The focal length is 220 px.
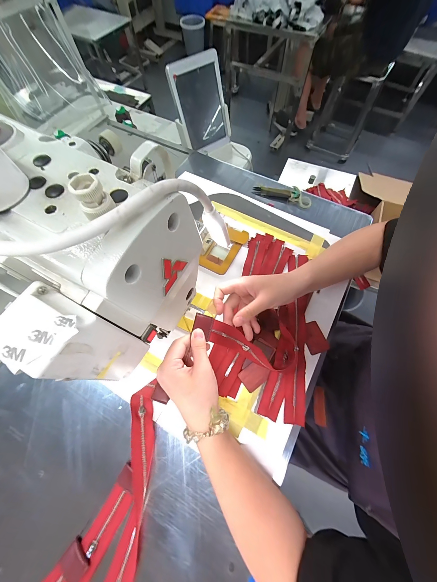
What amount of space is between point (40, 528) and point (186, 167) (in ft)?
2.219

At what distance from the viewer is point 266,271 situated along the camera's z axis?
0.393m

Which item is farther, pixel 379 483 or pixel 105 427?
pixel 105 427

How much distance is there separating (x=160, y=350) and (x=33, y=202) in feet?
0.886

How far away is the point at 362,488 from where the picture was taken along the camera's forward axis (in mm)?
230

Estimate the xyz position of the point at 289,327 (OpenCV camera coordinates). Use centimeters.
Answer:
(12.1, 6.1, 36.7)

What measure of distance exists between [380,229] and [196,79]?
0.604 m

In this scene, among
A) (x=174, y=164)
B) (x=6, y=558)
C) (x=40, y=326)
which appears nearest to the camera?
(x=40, y=326)

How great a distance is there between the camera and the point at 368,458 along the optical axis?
0.790ft

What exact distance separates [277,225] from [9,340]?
17.98 inches

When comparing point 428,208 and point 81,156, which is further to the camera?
point 81,156

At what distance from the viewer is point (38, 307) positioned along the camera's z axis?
13.0 centimetres

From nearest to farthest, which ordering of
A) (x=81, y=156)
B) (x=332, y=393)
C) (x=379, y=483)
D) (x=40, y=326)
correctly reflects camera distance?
(x=40, y=326) < (x=81, y=156) < (x=379, y=483) < (x=332, y=393)

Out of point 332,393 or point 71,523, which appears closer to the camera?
point 71,523

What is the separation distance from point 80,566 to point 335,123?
2.802 meters

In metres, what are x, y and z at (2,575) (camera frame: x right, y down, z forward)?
(-0.258, 0.340, 0.259)

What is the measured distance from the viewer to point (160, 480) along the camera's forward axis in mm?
296

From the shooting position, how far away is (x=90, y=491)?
296mm

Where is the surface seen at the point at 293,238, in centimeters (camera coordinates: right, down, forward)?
(15.6, -11.0, 45.2)

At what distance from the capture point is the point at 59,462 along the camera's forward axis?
1.003 feet

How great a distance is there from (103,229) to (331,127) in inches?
103.99

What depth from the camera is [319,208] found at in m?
0.487

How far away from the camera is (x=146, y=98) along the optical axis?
158.9cm
